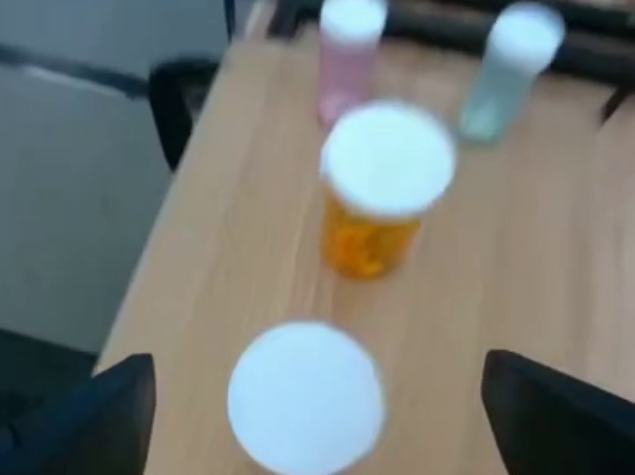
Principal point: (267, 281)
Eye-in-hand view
Please provide the x, y, z coordinates, in cm, of the pink bottle in a frame centered at the closed fingertips of the gripper and aligned with the camera (x forward, y right, z down).
Answer: (11.4, 2.6, -13.2)
